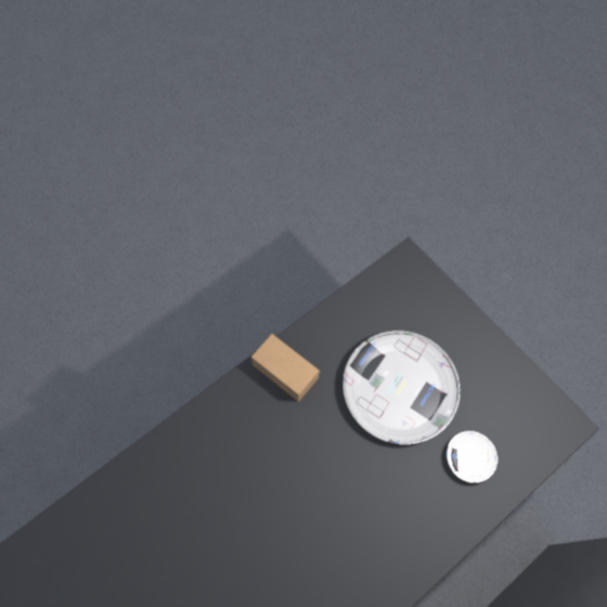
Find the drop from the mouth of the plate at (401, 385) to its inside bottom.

~21 millimetres

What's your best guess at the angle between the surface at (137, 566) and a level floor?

~0°

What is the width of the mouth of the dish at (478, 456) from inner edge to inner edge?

~86 millimetres

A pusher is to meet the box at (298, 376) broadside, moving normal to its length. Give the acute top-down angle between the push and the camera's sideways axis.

~52°

